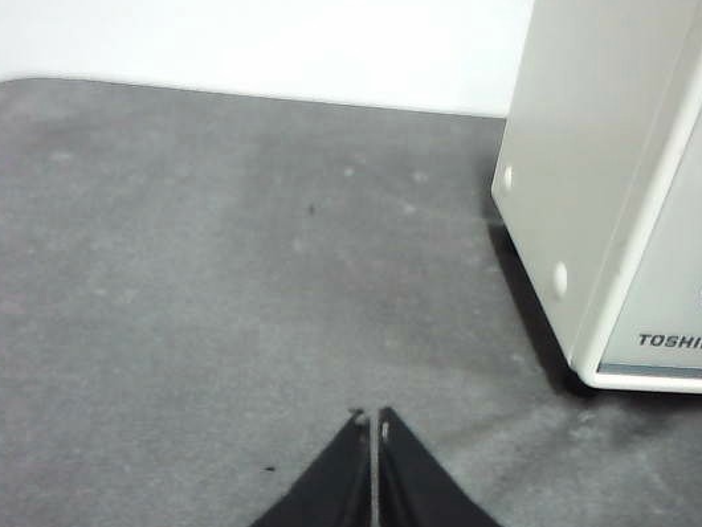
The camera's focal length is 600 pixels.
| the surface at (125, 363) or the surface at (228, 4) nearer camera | The surface at (125, 363). |
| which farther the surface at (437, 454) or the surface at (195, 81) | The surface at (195, 81). |
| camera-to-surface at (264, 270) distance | 38.0 cm. |
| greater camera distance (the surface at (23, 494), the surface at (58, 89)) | The surface at (58, 89). |
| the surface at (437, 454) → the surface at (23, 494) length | 16.6 cm. |
